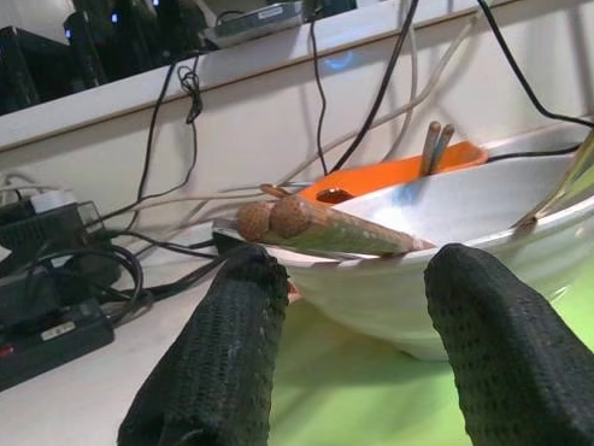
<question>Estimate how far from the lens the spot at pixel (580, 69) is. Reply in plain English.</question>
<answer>It's 62.7 centimetres away.</answer>
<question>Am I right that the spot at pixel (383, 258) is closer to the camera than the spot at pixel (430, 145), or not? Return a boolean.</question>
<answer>True</answer>
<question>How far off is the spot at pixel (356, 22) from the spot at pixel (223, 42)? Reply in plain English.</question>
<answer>That's roughly 16.3 centimetres.</answer>
